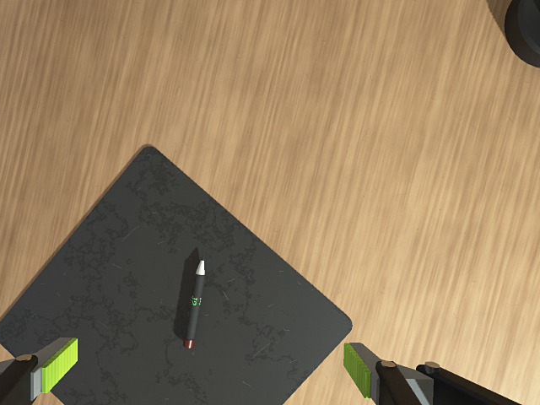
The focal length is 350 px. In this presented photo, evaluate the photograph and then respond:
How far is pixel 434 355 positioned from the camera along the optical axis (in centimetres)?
37.7

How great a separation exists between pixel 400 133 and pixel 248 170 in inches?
6.24

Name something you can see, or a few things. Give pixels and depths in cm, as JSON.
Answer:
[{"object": "pen", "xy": [194, 305], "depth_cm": 36.3}]

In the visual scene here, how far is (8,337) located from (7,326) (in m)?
0.012

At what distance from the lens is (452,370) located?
378 mm

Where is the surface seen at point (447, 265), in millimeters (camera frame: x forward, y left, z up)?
(376, -178, -63)

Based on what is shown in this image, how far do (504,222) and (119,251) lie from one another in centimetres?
39.7

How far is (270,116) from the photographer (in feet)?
1.220

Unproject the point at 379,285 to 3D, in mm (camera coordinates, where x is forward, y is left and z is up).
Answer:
(376, -111, -85)

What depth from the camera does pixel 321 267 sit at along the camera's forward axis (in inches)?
14.77

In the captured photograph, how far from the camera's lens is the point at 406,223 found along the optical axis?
37.5 cm

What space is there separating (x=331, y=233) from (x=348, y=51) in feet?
0.614

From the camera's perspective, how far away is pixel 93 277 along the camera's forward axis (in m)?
0.372

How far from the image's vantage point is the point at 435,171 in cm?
37.4

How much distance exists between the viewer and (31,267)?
37.4cm
